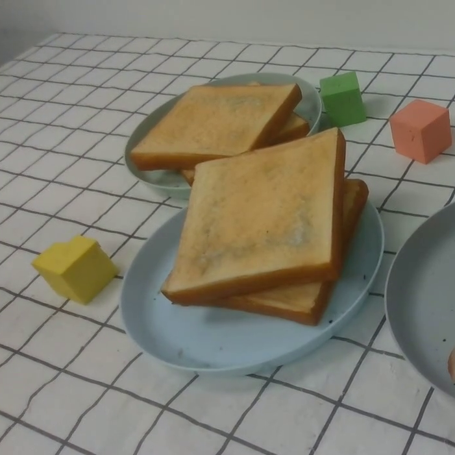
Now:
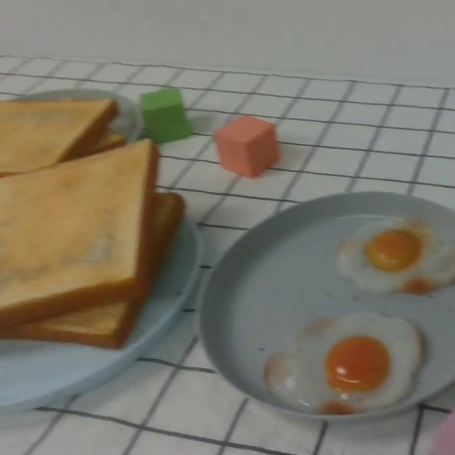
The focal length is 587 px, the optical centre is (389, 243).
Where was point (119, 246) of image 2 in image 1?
[317, 232]
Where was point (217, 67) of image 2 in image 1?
[388, 47]
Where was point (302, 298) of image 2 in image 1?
out of view
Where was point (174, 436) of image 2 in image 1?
[366, 416]
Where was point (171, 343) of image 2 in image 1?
[360, 324]
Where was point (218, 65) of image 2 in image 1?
[389, 46]
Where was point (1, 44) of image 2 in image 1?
[192, 27]
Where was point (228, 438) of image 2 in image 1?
[417, 425]
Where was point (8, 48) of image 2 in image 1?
[198, 31]
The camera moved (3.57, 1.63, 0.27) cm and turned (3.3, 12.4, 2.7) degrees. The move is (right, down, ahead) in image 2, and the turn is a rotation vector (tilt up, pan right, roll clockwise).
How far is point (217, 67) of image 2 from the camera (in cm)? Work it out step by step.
Same point in image 1: (388, 47)
Lens distortion: small
Without the rotation = (388, 47) rotated by (-3.3, -12.4, -2.7) degrees = (251, 83)
Disparity in x = 251 - 217 = 34 px
Pixels from centre = 251 - 389 = -138 px
Depth = (focal length × move right - pixels from centre × move ahead) / disparity = (587 × 3.57 - (-138) × 0.27) / 34 = (2095.59 - (-37.26)) / 34 = 2132.85 / 34 = 62.7 cm
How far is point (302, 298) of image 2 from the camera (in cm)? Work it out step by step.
Same point in image 1: out of view, so can't triangulate
Estimated depth ≈ 38.3 cm
